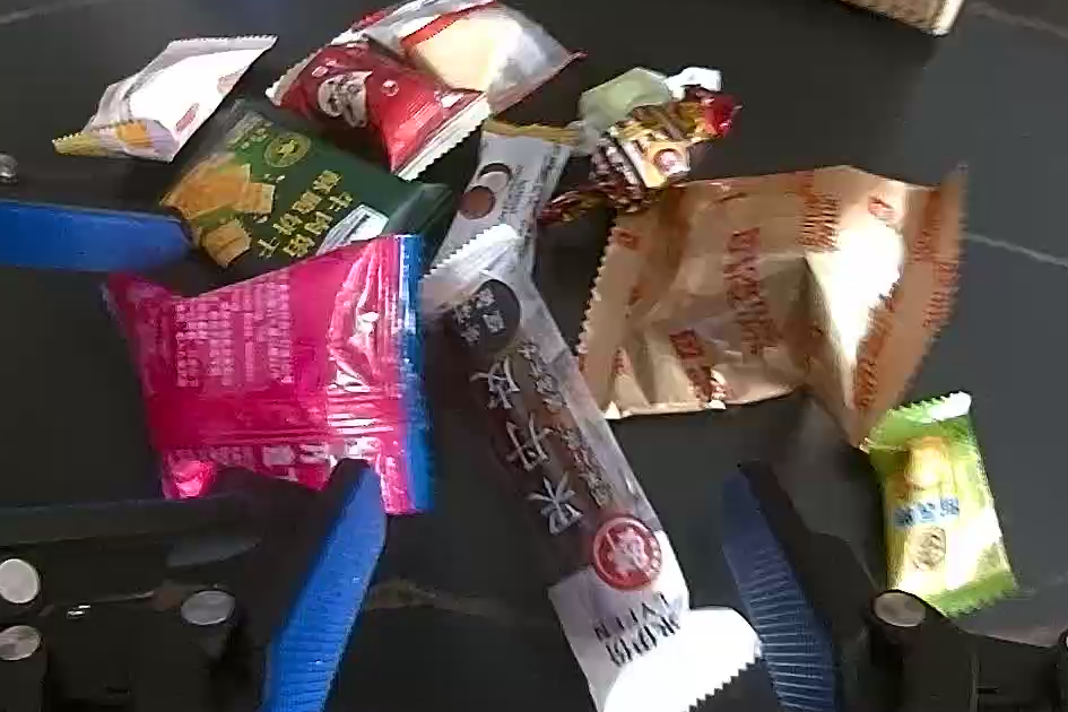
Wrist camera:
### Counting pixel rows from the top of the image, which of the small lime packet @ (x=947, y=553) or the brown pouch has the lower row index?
The brown pouch.

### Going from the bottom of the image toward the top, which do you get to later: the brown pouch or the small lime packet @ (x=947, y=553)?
The brown pouch.

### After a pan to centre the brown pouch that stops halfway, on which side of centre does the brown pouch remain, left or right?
Right.

